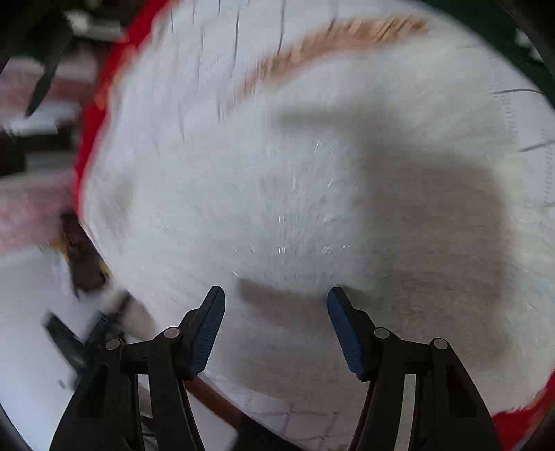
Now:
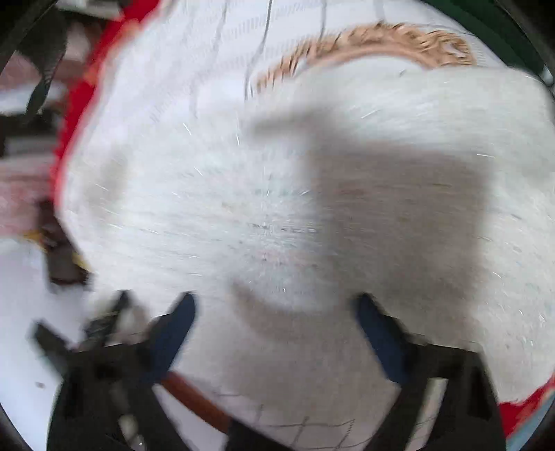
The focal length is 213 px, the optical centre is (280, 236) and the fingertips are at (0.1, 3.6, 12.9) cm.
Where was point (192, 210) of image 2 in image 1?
[199, 214]
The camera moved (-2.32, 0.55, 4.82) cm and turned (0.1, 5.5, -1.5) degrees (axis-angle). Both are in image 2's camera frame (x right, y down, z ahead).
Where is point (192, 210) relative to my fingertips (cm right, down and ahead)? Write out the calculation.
Match in image 1: (199, 214)
Lens distortion: too large to triangulate
Depth by eye ≈ 15.8 cm
Right of the camera ≈ -7.0 cm
Down from the camera ≈ -2.1 cm
From the fingertips = (right, down, depth) - fingertips = (-7.0, -2.1, 15.8) - (0.1, 3.6, 12.9) = (-7.1, -5.7, 2.9) cm
Would closing now pinch that exact spot? no
